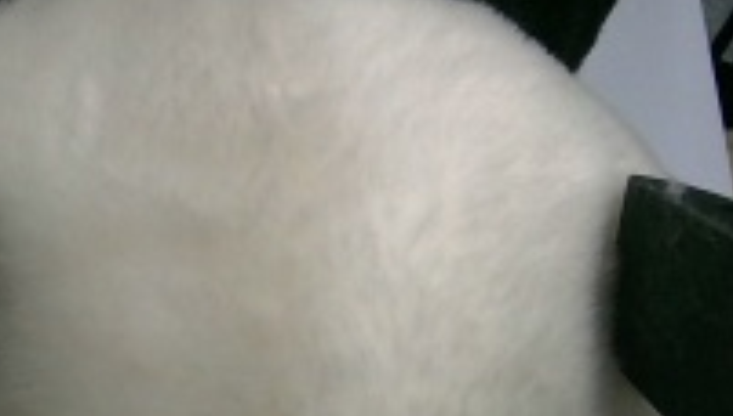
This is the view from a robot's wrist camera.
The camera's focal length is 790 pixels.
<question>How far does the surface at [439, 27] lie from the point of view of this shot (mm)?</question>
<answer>95 millimeters.</answer>
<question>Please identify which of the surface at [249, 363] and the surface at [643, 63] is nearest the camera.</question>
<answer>The surface at [249, 363].</answer>
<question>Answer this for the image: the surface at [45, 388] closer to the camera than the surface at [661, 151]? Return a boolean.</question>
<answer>True</answer>
